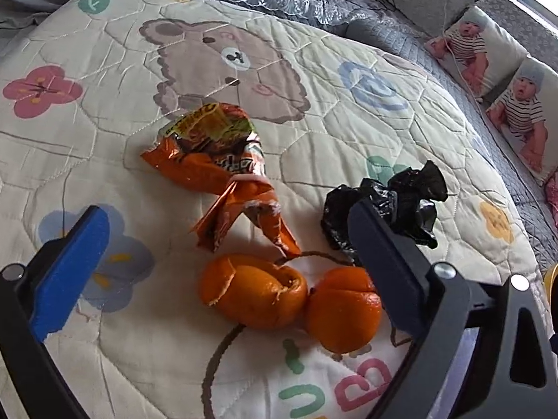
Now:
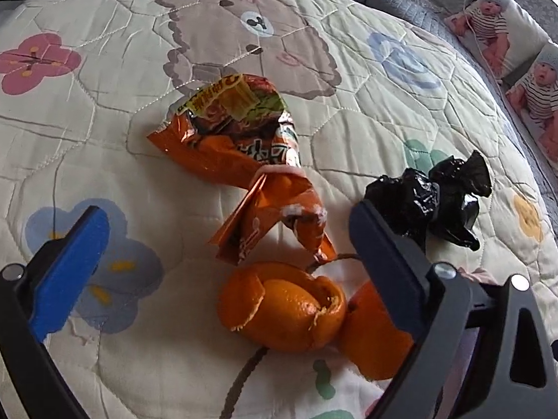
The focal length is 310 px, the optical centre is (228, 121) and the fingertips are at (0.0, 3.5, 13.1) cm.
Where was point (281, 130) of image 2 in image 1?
[249, 147]
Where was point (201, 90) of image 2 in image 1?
[185, 116]
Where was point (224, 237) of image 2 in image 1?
[201, 228]
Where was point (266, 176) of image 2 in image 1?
[236, 183]
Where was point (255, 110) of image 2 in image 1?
[228, 132]
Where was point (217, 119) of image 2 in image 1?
[198, 140]
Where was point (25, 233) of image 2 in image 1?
[38, 232]
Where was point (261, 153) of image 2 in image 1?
[233, 165]
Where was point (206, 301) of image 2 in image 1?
[189, 285]
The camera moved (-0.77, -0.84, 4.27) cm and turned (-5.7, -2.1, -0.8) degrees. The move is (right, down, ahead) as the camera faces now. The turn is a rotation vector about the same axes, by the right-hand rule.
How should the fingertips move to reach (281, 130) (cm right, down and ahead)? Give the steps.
Same point in image 1: (249, 147)
Lens distortion: small
Without the rotation = (249, 147) rotated by (5.7, 2.1, 0.8) degrees = (260, 116)
Disparity in x = 260 - 281 = -21 px
Pixels from centre = 260 - 228 = 32 px
Depth = (focal length * move right - pixels from centre * move ahead) / disparity = (310 * (-0.77) - 32 * 4.27) / (-21) = (-238.7 - 136.64) / (-21) = -375.34 / (-21) = 17.9 cm
Right of the camera = (x - centre x) * depth / focal length = (281 - 228) * 17.9 / 310 = 3.1 cm
Down from the camera = (y - centre y) * depth / focal length = (130 - 121) * 17.9 / 310 = 0.5 cm
Offset = (right, down, depth) - fingertips = (3.1, 0.5, 17.9) - (0.0, 3.5, 13.1) = (3.1, -3.0, 4.8) cm
If I closed now, would that point be between the fingertips? no
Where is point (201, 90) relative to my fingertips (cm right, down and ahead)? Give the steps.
Same point in image 1: (185, 116)
Lens distortion: small
Without the rotation = (185, 116) rotated by (5.7, 2.1, 0.8) degrees = (197, 85)
Disparity in y = 85 - 90 = -5 px, too small to triangulate
Estimated depth: about 20.1 cm
Right of the camera = (x - centre x) * depth / focal length = (201 - 228) * 20.1 / 310 = -1.8 cm
Down from the camera = (y - centre y) * depth / focal length = (90 - 121) * 20.1 / 310 = -2.0 cm
Offset = (right, down, depth) - fingertips = (-1.8, -2.0, 20.1) - (0.0, 3.5, 13.1) = (-1.8, -5.5, 7.0) cm
If I closed now, would that point be between the fingertips? no
